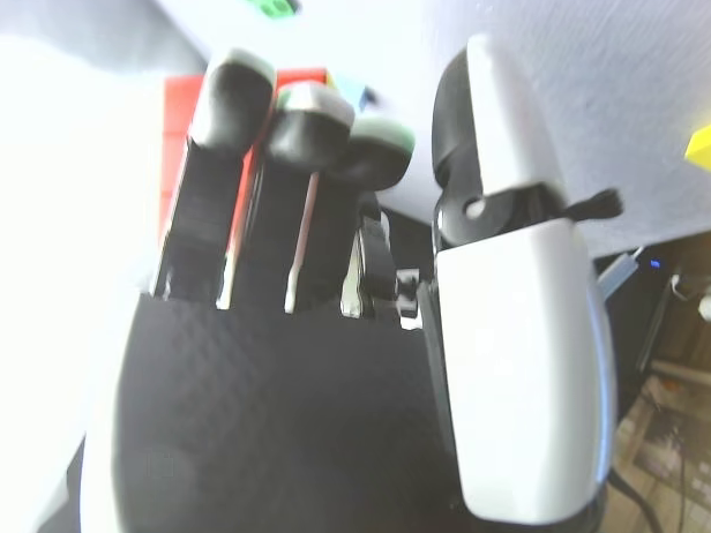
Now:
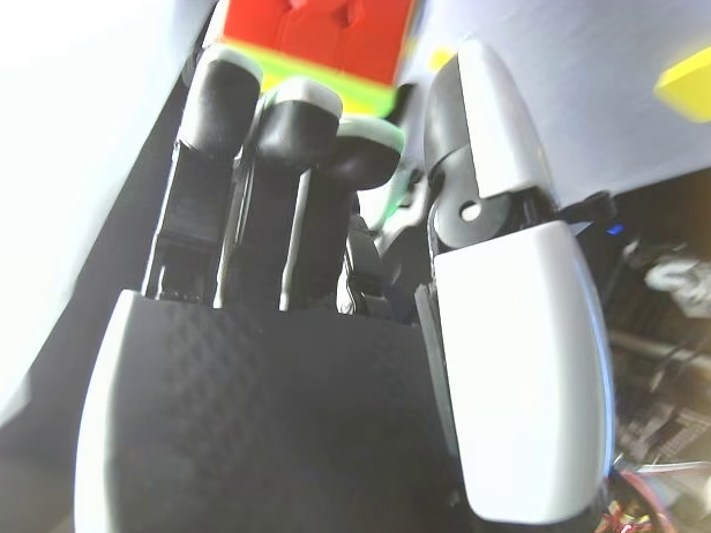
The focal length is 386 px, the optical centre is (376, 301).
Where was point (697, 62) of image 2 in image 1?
out of view
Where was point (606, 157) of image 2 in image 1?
[636, 212]
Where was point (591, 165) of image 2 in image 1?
[621, 219]
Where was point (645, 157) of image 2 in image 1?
[680, 211]
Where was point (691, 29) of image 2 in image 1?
out of view
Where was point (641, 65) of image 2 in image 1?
[663, 130]
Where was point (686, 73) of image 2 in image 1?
out of view
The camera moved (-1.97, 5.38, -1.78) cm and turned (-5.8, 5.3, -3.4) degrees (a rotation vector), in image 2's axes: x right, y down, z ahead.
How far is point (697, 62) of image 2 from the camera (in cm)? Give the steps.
In image 1: out of view, so can't triangulate
Depth by eye ≈ 30.0 cm
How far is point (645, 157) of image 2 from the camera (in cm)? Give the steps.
In image 1: (680, 211)
Lens distortion: too large to triangulate
Depth by eye ≈ 49.5 cm
